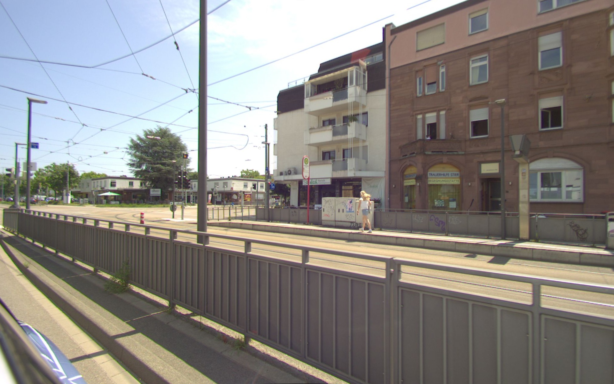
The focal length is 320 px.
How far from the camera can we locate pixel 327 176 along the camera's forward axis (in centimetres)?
2632

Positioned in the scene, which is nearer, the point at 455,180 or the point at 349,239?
the point at 349,239

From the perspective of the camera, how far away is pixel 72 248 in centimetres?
675

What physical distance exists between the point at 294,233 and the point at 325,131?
1453 cm

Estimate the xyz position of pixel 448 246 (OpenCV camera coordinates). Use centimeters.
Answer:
(463, 172, 1009)

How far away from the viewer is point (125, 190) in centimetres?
7998

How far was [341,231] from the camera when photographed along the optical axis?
13.0 metres

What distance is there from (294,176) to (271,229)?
13.6 m

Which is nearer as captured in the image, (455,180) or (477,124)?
(455,180)

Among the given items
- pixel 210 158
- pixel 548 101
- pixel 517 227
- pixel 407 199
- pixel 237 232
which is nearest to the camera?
pixel 210 158

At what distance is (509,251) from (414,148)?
1394 cm

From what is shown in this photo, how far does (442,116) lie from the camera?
72.9ft

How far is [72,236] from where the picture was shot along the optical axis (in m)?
6.54

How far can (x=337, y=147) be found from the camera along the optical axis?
91.1 feet

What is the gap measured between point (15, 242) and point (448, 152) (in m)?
21.7

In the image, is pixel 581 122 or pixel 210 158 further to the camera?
pixel 581 122

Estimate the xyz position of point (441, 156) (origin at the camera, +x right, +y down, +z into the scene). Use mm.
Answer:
(9211, -2236, 21143)

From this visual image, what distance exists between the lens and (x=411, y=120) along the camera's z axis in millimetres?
23474

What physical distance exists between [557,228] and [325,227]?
7909 millimetres

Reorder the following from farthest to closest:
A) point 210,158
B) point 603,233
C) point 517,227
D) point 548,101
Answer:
1. point 548,101
2. point 517,227
3. point 603,233
4. point 210,158

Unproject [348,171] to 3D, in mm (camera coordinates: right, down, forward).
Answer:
(3577, -1466, 24895)

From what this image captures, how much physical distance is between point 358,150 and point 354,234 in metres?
15.0

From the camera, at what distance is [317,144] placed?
95.7 feet
